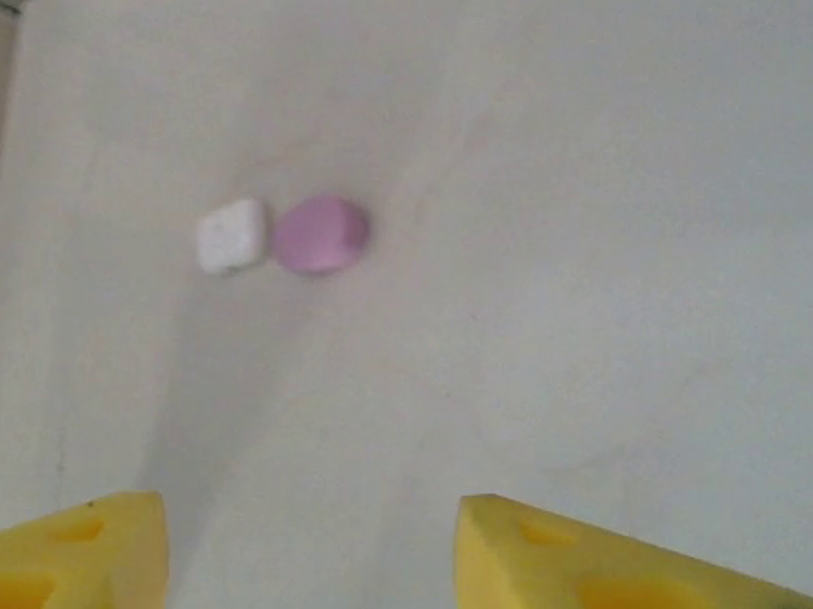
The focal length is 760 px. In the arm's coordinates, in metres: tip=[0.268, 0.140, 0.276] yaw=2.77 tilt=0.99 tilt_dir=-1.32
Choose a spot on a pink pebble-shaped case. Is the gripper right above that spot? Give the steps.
Pink pebble-shaped case: at (323, 231)
Spot straight below the gripper: (778, 497)
Error right in the image: about -0.203 m
Error up in the image: about 0.143 m
Image right, in the arm's axes = (cos(yaw), sin(yaw)) = (cos(2.77), sin(2.77)) = (-0.932, 0.363)
Image up, in the arm's axes = (-sin(yaw), cos(yaw)) = (-0.363, -0.932)
Move = error right * image right + error up * image up = -0.203 * (-0.932, 0.363) + 0.143 * (-0.363, -0.932) = (0.137, -0.207) m
Goal = tip + move = (0.268, 0.140) + (0.137, -0.207) = (0.405, -0.067) m
Distance to move = sqrt(0.137^2 + (-0.207)^2) = 0.248 m
Lined up (within 0.02 m)? 0.248 >= 0.02, so no
